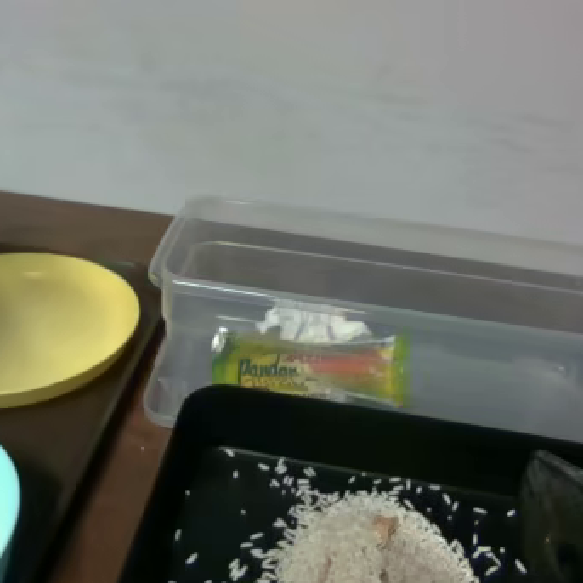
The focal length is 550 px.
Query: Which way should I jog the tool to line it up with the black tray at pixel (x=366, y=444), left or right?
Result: right
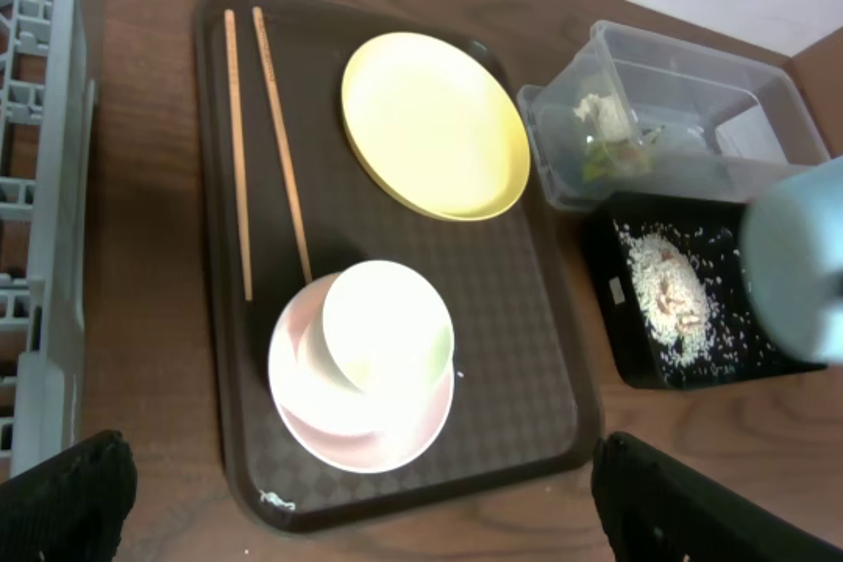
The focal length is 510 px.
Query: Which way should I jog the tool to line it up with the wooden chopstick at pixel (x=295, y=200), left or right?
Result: left
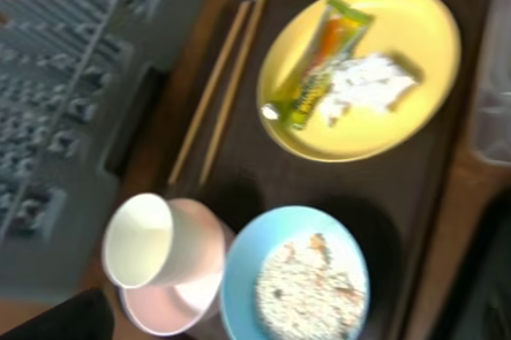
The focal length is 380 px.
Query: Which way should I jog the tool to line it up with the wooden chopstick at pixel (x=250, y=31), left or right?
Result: left
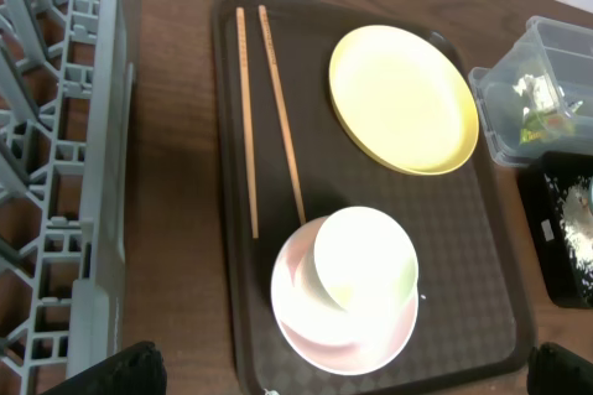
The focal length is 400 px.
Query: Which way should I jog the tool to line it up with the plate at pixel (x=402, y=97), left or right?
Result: right
